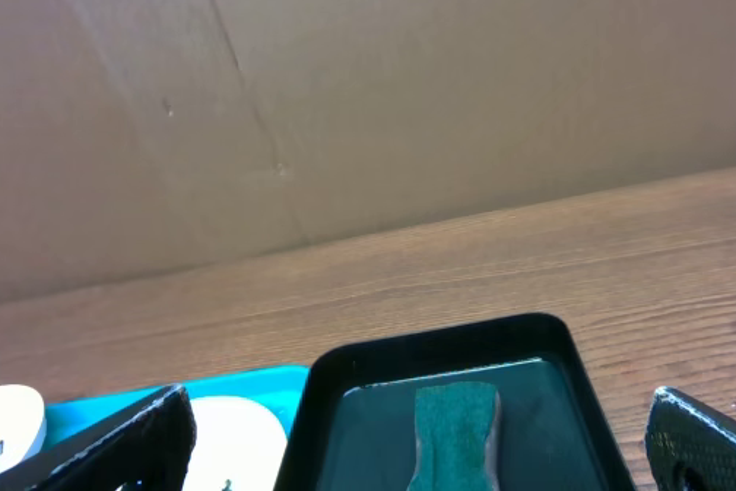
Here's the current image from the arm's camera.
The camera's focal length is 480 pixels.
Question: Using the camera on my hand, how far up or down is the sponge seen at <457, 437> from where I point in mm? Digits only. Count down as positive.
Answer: 151

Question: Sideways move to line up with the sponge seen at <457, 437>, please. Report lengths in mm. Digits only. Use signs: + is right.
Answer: 23

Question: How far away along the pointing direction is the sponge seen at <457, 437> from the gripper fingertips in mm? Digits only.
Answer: 132

